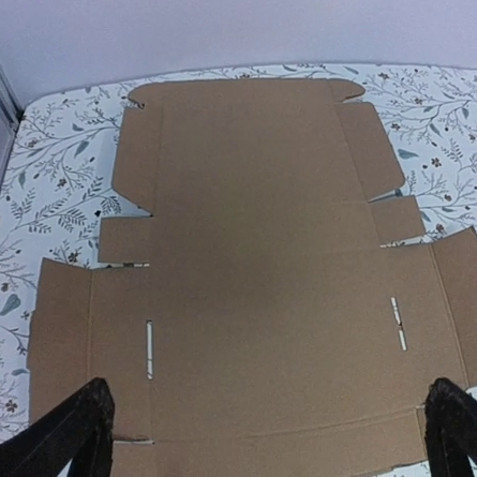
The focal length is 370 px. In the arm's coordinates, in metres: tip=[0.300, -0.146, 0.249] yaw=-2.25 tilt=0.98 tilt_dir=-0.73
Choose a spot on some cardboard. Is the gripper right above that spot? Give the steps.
Cardboard: pixel (270, 289)
Where the gripper would land: (249, 414)
Error right in the picture ≈ 0.020 m
Error up in the picture ≈ 0.127 m
Picture right, in the arm's axes = (cos(yaw), sin(yaw)) = (cos(-2.25), sin(-2.25)) = (-0.628, -0.778)
Picture up, in the arm's axes = (-sin(yaw), cos(yaw)) = (0.778, -0.628)
Move = error right * picture right + error up * picture up = 0.020 * (-0.628, -0.778) + 0.127 * (0.778, -0.628) = (0.086, -0.095) m
Goal = tip + move = (0.300, -0.146) + (0.086, -0.095) = (0.386, -0.241) m
Distance to move = sqrt(0.086^2 + (-0.095)^2) = 0.128 m
Lined up (within 0.02 m)? 0.128 >= 0.02, so no
